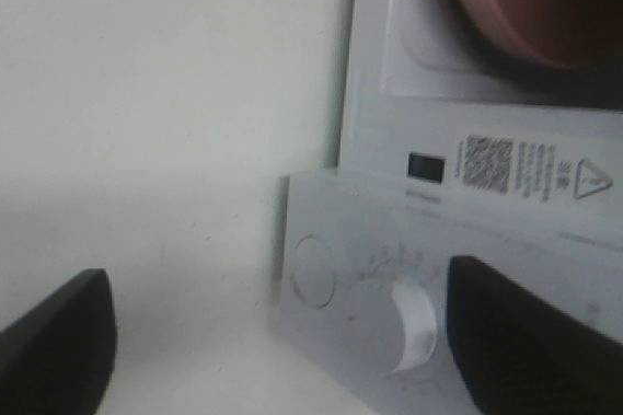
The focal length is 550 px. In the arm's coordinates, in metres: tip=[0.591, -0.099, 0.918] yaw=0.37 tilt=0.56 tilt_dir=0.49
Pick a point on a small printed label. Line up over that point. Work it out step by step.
Small printed label: at (537, 168)
Spot straight below the gripper: (78, 135)
Gap right in the picture ≈ 0.113 m
Gap up in the picture ≈ 0.009 m, after correcting for the viewing angle (in raw pixels, the point is below the landing spot)
Picture right, in the arm's axes = (cos(yaw), sin(yaw)) = (cos(0.37), sin(0.37)) = (0.932, 0.362)
Picture up, in the arm's axes = (-sin(yaw), cos(yaw)) = (-0.362, 0.932)
Move = gap right × picture right + gap up × picture up = 0.113 × (0.932, 0.362) + 0.009 × (-0.362, 0.932) = (0.102, 0.049) m
New position = tip + move = (0.591, -0.099) + (0.102, 0.049) = (0.693, -0.050) m
Distance to move = √(0.102² + 0.049²) = 0.113 m
Lined up to begin with (within 0.02 m)? 0.113 ≥ 0.02, so no
